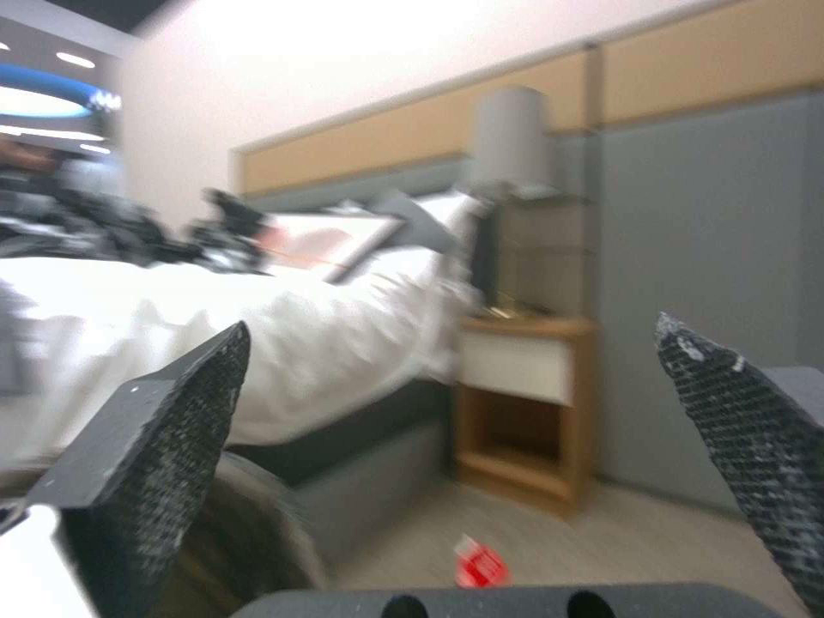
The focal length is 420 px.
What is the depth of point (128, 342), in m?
0.578
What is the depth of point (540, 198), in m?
1.427
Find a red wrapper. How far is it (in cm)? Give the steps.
Position in the image: (481, 561)
Edge pixels: (456, 561), (504, 561)
Size in pixels = 504 - 456 = 48 px
True size ≈ 11.2 cm
Distance = focal length × true size / size in pixels = 420 × 11.2 / 48 = 98.0 cm
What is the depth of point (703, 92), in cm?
112.9
